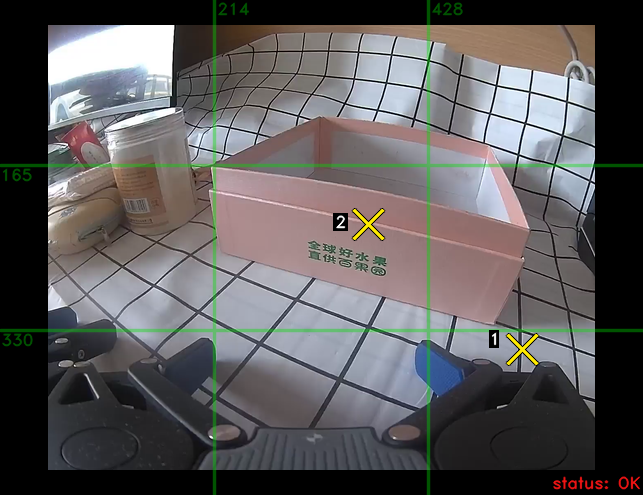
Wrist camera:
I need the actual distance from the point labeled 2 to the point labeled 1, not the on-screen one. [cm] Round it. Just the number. 13
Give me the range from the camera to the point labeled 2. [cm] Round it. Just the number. 17
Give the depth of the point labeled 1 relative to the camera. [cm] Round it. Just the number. 16
